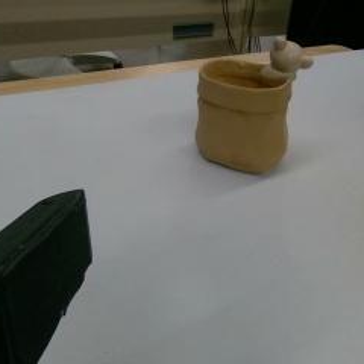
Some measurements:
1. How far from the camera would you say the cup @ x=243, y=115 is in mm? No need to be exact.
256 millimetres.
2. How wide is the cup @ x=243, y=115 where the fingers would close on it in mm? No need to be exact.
71 millimetres.
